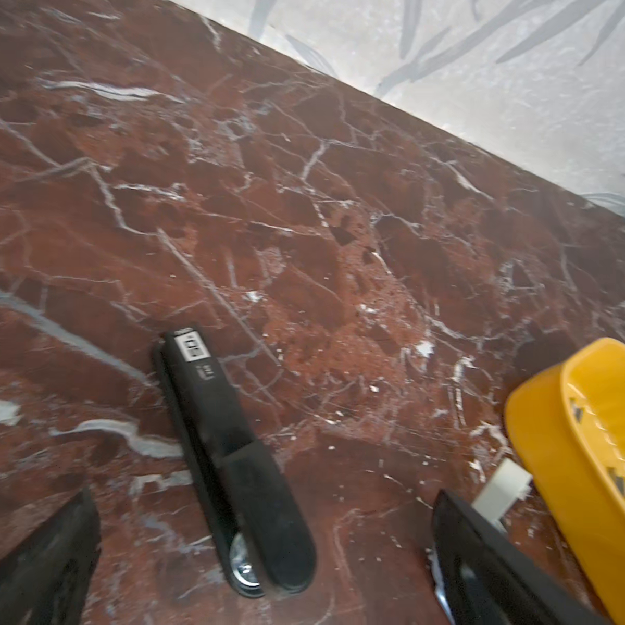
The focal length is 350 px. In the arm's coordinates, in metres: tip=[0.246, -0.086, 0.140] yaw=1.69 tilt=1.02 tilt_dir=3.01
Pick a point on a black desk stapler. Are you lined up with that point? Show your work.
Black desk stapler: at (261, 535)
Going straight down, the gripper lands at: (173, 518)
Error right in the picture ≈ 0.030 m
Error up in the picture ≈ -0.008 m
Picture right, in the arm's axes = (cos(yaw), sin(yaw)) = (cos(1.69), sin(1.69)) = (-0.119, 0.993)
Picture up, in the arm's axes = (-sin(yaw), cos(yaw)) = (-0.993, -0.119)
Move = error right × picture right + error up × picture up = 0.030 × (-0.119, 0.993) + (-0.008) × (-0.993, -0.119) = (0.004, 0.031) m
New position = tip + move = (0.246, -0.086) + (0.004, 0.031) = (0.250, -0.055) m
Distance to move = √(0.004² + 0.031²) = 0.031 m
Lined up (within 0.02 m)? 0.031 ≥ 0.02, so no
